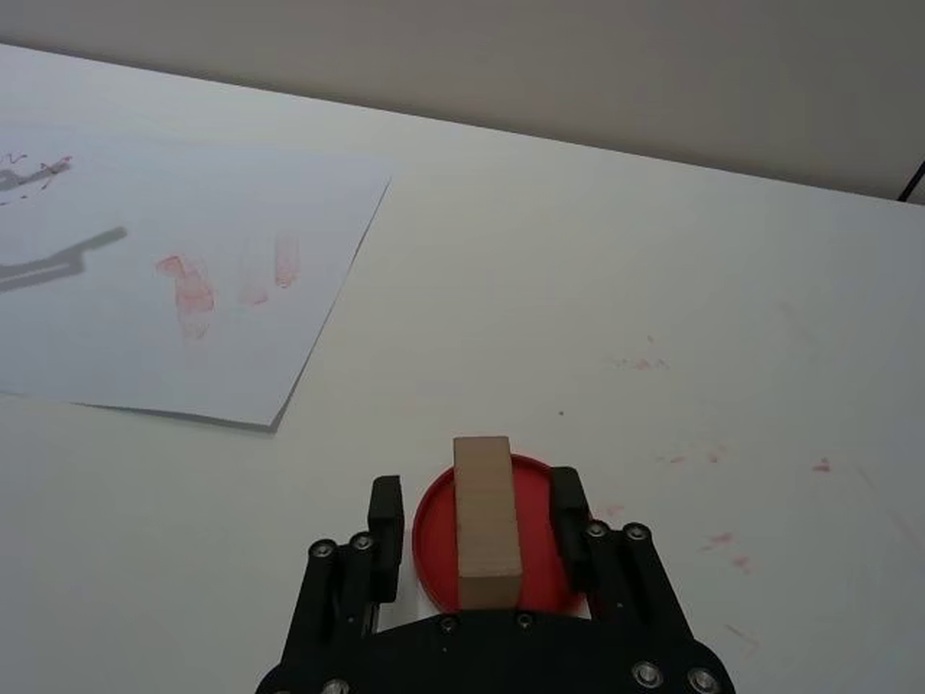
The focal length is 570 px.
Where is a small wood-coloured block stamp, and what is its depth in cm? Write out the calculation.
Pixel: (483, 540)
Opposite edges: (456, 523), (517, 521)
Span in pixels = √((517 - 456)² + (523 - 521)²) = 61 px
True span ≈ 1.7 cm
Distance from the camera = focal length × true span / span in pixels = 570 × 1.7 / 61 = 15.9 cm
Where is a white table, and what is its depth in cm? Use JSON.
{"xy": [620, 288], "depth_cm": 29.6}
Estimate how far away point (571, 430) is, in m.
0.237
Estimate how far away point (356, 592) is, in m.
0.130
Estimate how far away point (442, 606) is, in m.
0.179
